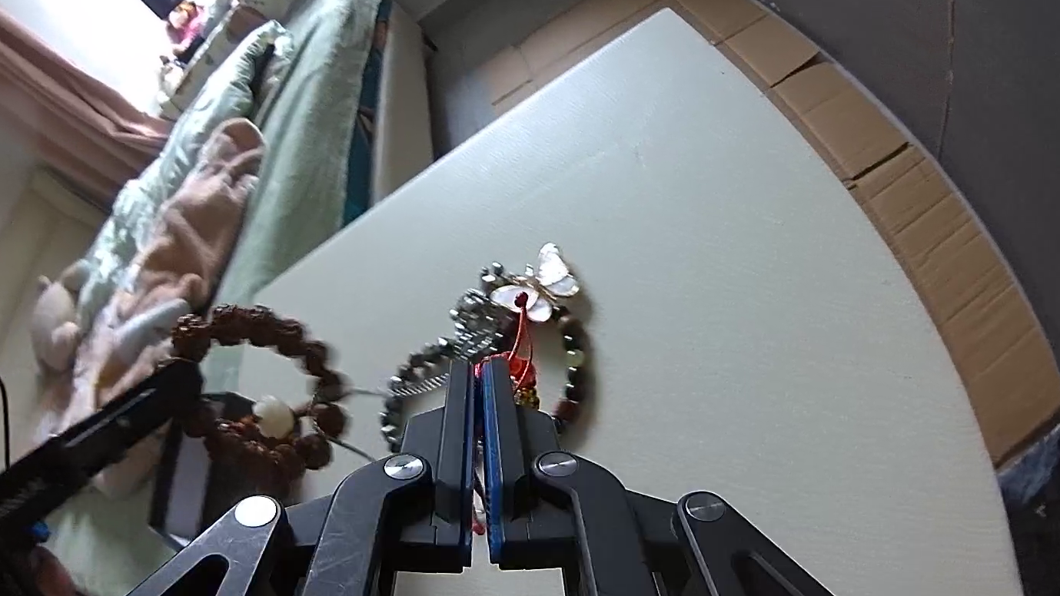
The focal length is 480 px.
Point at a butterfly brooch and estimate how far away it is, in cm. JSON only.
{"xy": [549, 280], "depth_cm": 21.7}
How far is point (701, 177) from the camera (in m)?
0.19
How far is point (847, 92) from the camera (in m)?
0.56
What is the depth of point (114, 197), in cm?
192.5
